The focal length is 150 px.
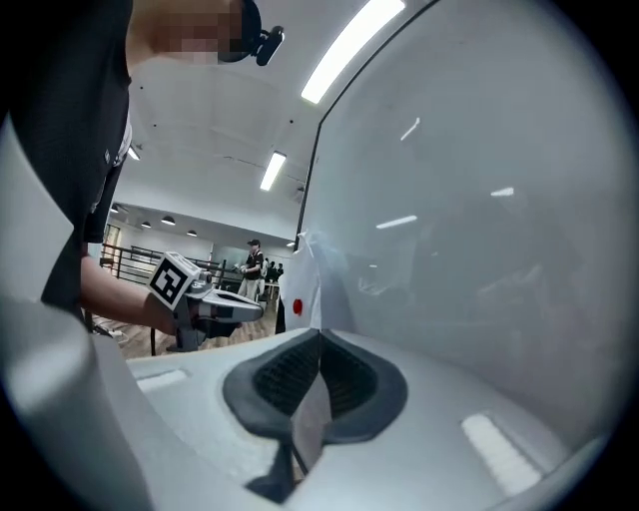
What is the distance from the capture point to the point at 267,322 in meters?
3.411

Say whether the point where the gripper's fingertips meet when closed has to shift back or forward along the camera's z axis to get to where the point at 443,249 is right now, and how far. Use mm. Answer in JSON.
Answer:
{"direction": "back", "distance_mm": 23}

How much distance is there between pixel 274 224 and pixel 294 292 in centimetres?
412.7

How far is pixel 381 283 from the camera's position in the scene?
0.125 m

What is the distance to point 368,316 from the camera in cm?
12.9

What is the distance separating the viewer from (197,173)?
9.787 feet

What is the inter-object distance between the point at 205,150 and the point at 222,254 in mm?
3134

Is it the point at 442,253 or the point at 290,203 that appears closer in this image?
the point at 442,253

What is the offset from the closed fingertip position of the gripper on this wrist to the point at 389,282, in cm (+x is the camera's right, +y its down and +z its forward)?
(6.5, -2.9, 1.2)

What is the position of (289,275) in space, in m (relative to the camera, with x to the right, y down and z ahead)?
(-0.076, 0.052, 0.353)

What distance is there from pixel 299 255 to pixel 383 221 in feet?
0.696

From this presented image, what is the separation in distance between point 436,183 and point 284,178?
13.291 feet

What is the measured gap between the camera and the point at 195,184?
3.038 meters

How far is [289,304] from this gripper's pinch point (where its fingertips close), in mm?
228

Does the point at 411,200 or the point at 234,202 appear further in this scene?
the point at 234,202

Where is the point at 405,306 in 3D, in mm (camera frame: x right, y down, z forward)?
(63, 39, 100)

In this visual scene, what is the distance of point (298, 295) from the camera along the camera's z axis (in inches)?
11.18

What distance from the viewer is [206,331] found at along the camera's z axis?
212 mm

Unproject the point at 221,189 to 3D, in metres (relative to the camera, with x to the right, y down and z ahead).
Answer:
(-2.619, -1.722, 3.360)

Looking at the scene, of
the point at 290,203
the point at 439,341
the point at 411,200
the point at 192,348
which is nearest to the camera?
the point at 439,341

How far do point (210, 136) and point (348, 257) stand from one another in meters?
4.043

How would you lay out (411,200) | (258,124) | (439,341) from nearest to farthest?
(439,341), (411,200), (258,124)

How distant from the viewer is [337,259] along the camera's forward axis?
0.637 feet

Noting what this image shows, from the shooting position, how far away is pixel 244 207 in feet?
12.171

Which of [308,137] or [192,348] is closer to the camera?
[192,348]

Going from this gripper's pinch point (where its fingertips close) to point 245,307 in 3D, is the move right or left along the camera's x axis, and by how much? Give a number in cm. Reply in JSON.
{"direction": "left", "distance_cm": 12.0}

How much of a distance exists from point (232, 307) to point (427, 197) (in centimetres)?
28.9
